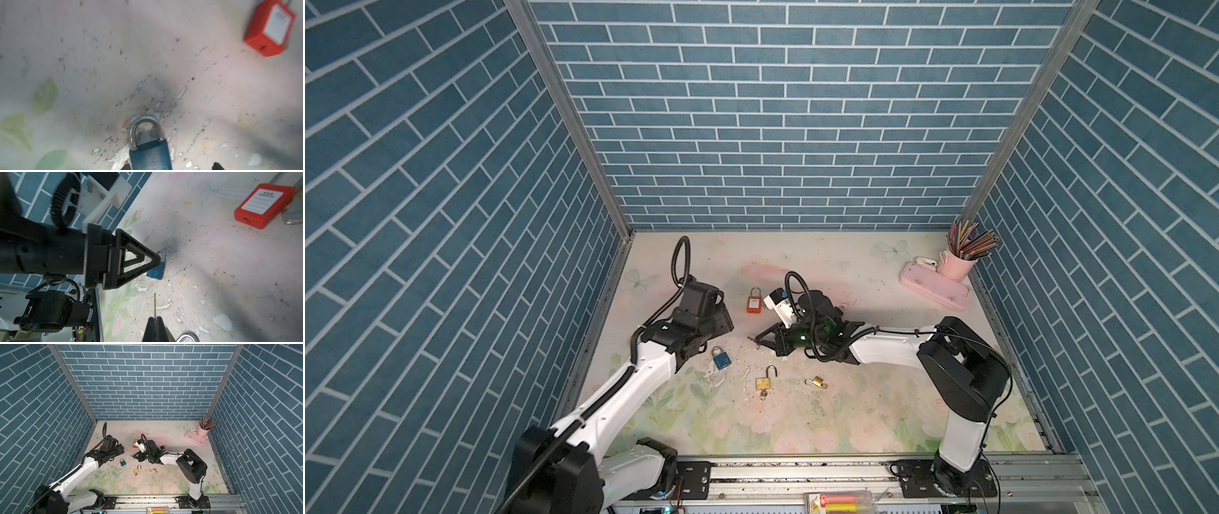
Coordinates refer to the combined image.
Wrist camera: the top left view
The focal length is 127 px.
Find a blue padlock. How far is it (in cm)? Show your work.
Pixel: (151, 160)
Edge pixels: (129, 154), (168, 147)
Span in pixels = sqrt((168 - 129)^2 + (154 - 147)^2) = 40 px
Physical span ≈ 3.7 cm
Depth = focal length * physical span / span in pixels = 127 * 3.7 / 40 = 11.7 cm
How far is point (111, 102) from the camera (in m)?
0.121
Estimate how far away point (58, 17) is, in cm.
10.6
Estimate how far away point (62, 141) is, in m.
0.113
